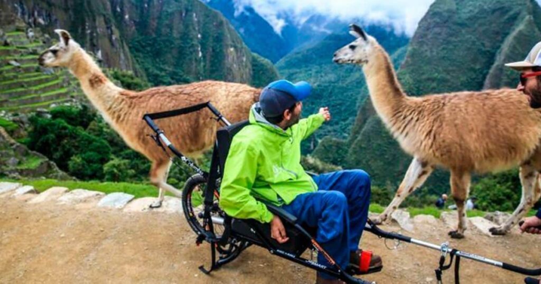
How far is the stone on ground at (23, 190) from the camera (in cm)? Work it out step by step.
Edge pixels: (12, 194), (36, 191)
Physical size ≈ 33.9 cm
Size in the image = √((36 − 12)² + (194 − 191)²) = 24 px
Focal length ≈ 410 px
Depth = focal length × physical size / size in the image = 410 × 33.9 / 24 = 579.1 cm
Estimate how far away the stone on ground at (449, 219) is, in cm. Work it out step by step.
Edge pixels: (450, 211), (450, 229)
Physical size ≈ 22.7 cm
Size in the image = 229 − 211 = 18 px
Depth = focal length × physical size / size in the image = 410 × 22.7 / 18 = 517.1 cm
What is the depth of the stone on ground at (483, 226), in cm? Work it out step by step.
Edge pixels: (467, 217), (495, 235)
Physical size ≈ 39.2 cm
Size in the image = √((495 − 467)² + (235 − 217)²) = 33 px
Depth = focal length × physical size / size in the image = 410 × 39.2 / 33 = 487.0 cm
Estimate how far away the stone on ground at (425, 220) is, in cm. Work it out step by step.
Edge pixels: (413, 217), (437, 220)
Physical size ≈ 29.7 cm
Size in the image = √((437 − 413)² + (220 − 217)²) = 24 px
Depth = focal length × physical size / size in the image = 410 × 29.7 / 24 = 507.4 cm
